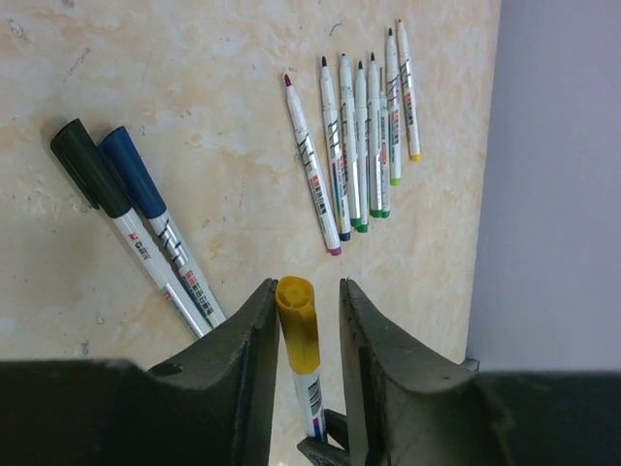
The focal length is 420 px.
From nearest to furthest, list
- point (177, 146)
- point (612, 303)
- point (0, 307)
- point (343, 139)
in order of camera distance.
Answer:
1. point (0, 307)
2. point (177, 146)
3. point (343, 139)
4. point (612, 303)

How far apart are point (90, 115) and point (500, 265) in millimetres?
662

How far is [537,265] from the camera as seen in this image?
654 millimetres

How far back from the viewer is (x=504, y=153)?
68.1 cm

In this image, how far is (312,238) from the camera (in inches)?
12.09

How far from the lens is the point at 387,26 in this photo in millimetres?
359

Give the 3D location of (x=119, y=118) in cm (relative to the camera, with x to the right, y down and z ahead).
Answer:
(-8.4, -5.0, 18.3)

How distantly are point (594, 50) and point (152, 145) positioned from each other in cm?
67.3

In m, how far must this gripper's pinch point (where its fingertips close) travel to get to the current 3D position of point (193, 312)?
0.092

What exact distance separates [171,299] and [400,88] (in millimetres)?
290

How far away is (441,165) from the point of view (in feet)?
1.629

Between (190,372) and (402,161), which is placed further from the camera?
(402,161)

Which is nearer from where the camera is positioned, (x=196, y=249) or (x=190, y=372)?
(x=190, y=372)

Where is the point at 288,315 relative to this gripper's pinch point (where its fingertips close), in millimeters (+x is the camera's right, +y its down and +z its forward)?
(-6, 5, -22)

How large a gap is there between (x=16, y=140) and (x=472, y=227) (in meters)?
0.582

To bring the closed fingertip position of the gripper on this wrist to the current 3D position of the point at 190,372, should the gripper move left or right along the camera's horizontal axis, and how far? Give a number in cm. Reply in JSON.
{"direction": "left", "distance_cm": 1.9}

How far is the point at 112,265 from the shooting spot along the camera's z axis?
0.616ft

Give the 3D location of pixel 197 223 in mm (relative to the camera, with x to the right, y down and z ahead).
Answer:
(-60, -5, 224)

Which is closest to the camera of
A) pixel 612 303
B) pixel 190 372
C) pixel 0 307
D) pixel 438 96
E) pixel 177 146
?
pixel 190 372

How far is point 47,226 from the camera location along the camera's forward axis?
0.165 meters

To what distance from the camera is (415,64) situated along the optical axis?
0.412 metres

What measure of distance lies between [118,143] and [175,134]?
0.123 feet

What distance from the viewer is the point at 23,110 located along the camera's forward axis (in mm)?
154

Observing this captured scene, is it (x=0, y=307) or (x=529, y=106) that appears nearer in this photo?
(x=0, y=307)

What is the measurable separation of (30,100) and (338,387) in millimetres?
303

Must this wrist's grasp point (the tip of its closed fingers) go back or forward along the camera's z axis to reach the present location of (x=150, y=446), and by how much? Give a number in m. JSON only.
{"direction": "back", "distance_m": 0.111}

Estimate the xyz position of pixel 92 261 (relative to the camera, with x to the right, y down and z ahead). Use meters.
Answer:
(-0.095, 0.012, 0.181)
